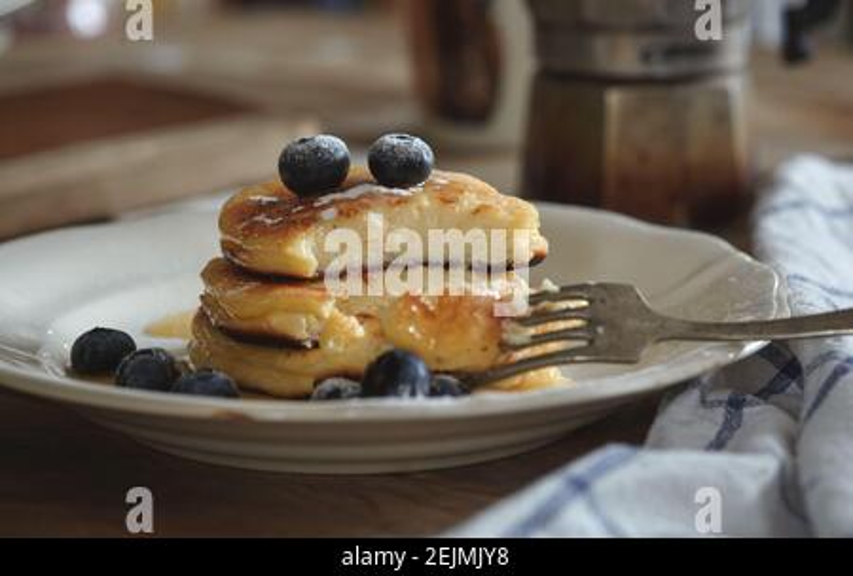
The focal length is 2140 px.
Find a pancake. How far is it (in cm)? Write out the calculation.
Position in the image: (315, 360)
Opposite edges: (190, 353), (565, 383)
Span in the image = √((565 - 190)² + (383 - 353)²) = 376 px
Actual span ≈ 8.5 cm
Depth = focal length × actual span / span in the image = 2140 × 8.5 / 376 = 48.4 cm
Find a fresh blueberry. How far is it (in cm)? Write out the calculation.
Position in the image: (313, 163)
Opposite edges: (279, 173), (347, 156)
Span in the image = √((347 - 279)² + (173 - 156)²) = 70 px
Actual span ≈ 1.6 cm
Depth = focal length × actual span / span in the image = 2140 × 1.6 / 70 = 48.9 cm
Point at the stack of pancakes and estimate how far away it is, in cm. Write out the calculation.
Position in the image: (353, 328)
Opposite edges: (201, 302), (546, 252)
Span in the image = √((546 - 201)² + (302 - 252)²) = 349 px
Actual span ≈ 7.9 cm
Depth = focal length × actual span / span in the image = 2140 × 7.9 / 349 = 48.4 cm
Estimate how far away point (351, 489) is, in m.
0.452
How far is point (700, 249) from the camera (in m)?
0.558
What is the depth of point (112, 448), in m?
0.475
